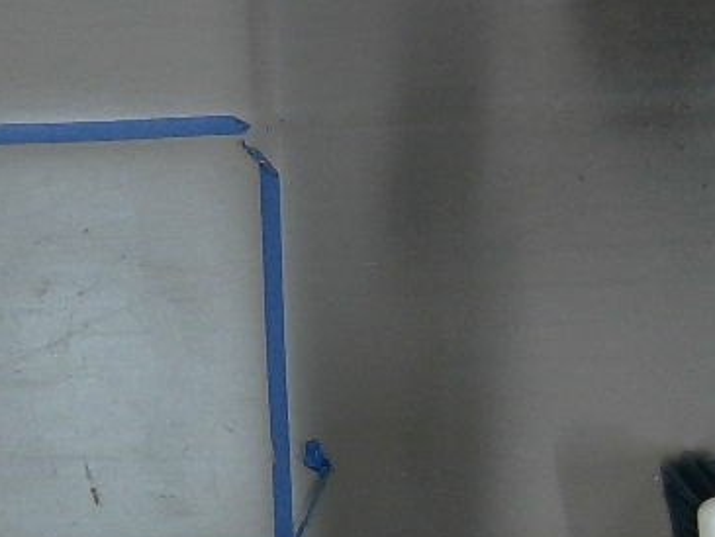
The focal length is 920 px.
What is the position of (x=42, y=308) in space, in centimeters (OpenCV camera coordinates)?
(-16.1, 2.0, 45.8)

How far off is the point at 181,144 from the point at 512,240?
0.174 meters

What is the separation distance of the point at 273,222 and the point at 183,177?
0.050 metres

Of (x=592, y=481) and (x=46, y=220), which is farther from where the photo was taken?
(x=592, y=481)

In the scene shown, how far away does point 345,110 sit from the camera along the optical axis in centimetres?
45.8

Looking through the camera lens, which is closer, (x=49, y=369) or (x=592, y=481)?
(x=49, y=369)

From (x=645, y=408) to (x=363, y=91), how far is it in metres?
0.222

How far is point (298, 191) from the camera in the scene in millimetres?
462

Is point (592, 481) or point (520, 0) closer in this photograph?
point (520, 0)

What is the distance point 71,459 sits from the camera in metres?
0.468

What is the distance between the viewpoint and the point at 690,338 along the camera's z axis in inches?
19.30

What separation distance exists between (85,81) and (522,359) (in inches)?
10.32

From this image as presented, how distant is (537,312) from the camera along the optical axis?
1.576 feet

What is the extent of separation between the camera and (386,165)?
46.4cm

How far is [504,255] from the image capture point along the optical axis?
0.475m

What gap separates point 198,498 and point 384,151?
0.205 m

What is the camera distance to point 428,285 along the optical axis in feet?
1.553

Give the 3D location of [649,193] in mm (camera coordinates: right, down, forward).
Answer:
(147, -38, 478)

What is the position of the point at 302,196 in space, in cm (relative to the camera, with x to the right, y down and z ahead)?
(-2.8, -3.6, 46.2)

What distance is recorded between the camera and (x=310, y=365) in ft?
1.552

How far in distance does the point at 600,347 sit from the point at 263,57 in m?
0.227
